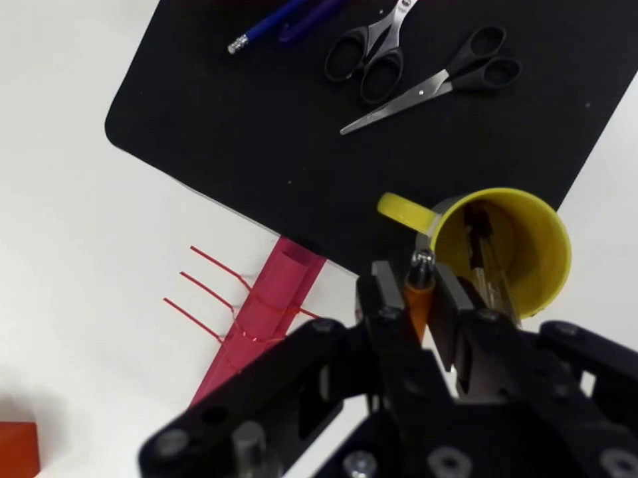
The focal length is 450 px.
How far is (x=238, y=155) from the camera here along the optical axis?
383 mm

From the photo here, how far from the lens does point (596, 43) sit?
34.7 cm

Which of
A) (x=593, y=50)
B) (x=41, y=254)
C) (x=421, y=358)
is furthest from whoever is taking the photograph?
(x=41, y=254)

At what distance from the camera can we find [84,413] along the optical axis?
419 millimetres

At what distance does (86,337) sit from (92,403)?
0.06 meters

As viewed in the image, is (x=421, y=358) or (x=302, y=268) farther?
(x=302, y=268)

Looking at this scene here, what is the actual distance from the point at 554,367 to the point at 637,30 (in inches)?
14.38

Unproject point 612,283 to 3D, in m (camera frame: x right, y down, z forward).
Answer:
(0.232, 0.035, 0.357)

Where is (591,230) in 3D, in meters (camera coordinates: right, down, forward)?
(0.215, -0.007, 0.357)

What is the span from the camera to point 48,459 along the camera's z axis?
42.6 cm

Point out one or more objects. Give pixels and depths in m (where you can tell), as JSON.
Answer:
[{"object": "pen", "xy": [418, 303]}, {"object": "mat", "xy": [276, 152], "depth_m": 0.378}, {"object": "yellow mug", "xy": [532, 261], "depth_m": 0.308}, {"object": "scissors", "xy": [426, 89], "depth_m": 0.358}]

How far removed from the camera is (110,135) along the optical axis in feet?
1.31

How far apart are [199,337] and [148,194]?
5.25 inches

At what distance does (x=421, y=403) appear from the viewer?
0.280 ft

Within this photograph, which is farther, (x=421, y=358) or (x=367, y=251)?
(x=367, y=251)

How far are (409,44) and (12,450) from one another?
481mm

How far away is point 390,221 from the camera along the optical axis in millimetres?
371

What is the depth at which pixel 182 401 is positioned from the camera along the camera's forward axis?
0.41 meters
